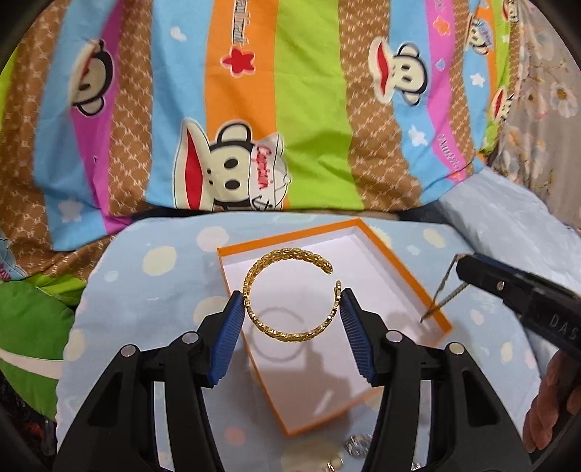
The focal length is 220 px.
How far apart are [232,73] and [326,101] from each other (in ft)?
0.620

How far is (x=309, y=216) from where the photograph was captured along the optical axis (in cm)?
36.8

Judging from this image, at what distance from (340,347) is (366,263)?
5.13 inches

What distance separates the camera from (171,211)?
0.375 m

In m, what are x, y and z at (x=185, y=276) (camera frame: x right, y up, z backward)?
(-0.130, -0.049, -0.251)

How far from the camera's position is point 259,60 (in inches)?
13.02

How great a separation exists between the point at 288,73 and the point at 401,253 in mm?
392

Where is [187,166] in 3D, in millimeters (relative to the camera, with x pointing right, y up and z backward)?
(-182, 123, -352)

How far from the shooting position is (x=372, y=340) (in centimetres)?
7.4

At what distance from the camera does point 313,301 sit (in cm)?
24.5

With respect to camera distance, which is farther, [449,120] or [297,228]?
[449,120]

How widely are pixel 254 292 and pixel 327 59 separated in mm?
470

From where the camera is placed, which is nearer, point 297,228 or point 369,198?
point 297,228

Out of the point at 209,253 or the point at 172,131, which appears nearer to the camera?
the point at 209,253

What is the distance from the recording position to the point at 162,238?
0.964 feet

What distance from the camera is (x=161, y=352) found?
70mm

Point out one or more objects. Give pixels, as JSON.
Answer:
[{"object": "open gold braided bangle", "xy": [287, 294]}]

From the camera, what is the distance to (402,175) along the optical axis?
0.412 meters
